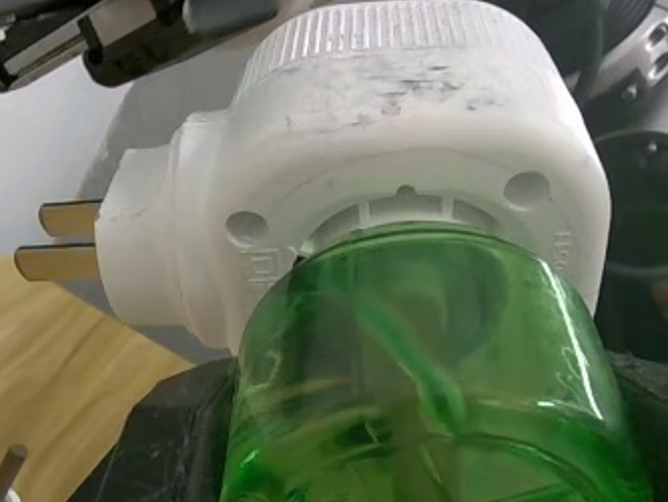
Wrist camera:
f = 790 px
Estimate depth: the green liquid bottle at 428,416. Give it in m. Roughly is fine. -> 0.07
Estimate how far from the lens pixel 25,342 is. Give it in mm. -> 459
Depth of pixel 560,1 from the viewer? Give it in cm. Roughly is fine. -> 26
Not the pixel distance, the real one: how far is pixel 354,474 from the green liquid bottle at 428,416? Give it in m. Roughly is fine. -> 0.01
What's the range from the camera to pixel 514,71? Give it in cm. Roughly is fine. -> 10
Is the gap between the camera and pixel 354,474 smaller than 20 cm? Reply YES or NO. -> YES
